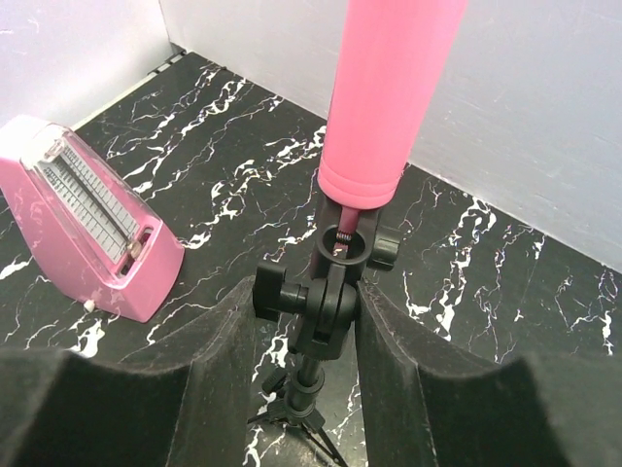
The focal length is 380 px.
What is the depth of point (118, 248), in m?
0.334
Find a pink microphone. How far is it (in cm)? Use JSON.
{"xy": [396, 43], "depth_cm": 10.1}
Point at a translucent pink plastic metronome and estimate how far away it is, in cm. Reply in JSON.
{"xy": [98, 242], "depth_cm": 31.0}
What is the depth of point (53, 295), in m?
0.390
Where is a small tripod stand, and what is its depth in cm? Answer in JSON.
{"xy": [325, 306], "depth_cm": 12.2}
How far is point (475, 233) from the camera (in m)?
0.478
